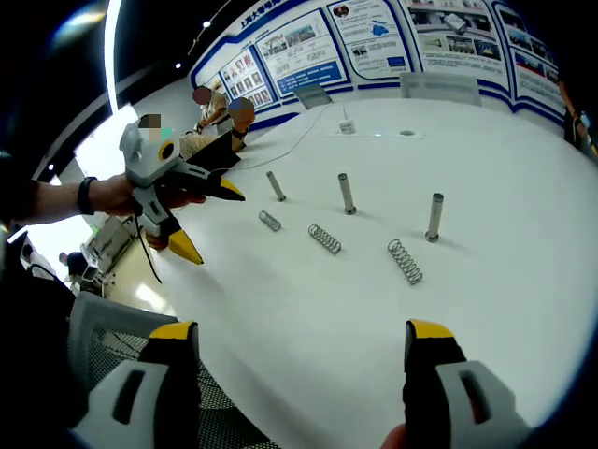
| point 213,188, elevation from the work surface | 9.2 cm. |
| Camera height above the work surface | 17.6 cm. |
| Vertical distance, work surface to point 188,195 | 10.3 cm. |
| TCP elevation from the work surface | 5.1 cm. |
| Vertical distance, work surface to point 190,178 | 12.5 cm. |
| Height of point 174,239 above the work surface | 9.7 cm. |
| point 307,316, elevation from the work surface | 0.0 cm. |
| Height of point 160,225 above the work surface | 11.7 cm. |
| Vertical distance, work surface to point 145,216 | 13.5 cm. |
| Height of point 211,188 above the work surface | 9.4 cm. |
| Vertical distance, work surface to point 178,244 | 9.0 cm. |
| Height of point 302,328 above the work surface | 0.0 cm. |
